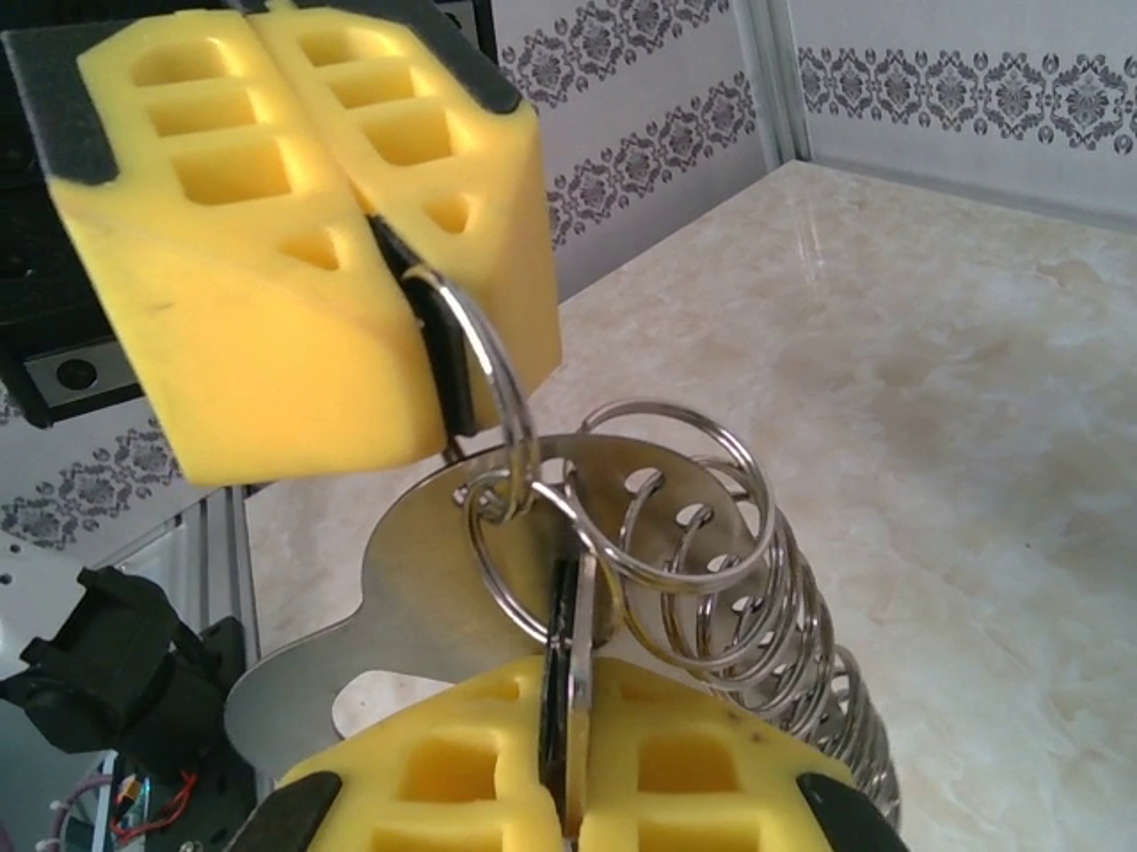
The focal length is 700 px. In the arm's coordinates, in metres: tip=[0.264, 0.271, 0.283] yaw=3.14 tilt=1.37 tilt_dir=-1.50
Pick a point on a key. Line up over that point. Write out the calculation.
Key: pixel (439, 345)
Going straight down, the gripper lands at: (573, 697)
Offset right in the image ≈ 0.008 m, after correcting for the viewing angle (in raw pixels, the point is left of the landing spot)
Offset up in the image ≈ 0.003 m
Image right, in the arm's axes = (cos(yaw), sin(yaw)) = (cos(3.14), sin(3.14)) = (-1.000, 0.002)
Image up, in the arm's axes = (-sin(yaw), cos(yaw)) = (-0.002, -1.000)
Move = offset right · image right + offset up · image up = 0.008 · (-1.000, 0.002) + 0.003 · (-0.002, -1.000) = (-0.008, -0.003) m
Target = tip + move = (0.264, 0.271) + (-0.008, -0.003) = (0.256, 0.268) m
Distance to move = √((-0.008)² + (-0.003)²) = 0.009 m
Lined up before moving (within 0.02 m)? 0.009 < 0.02, so yes
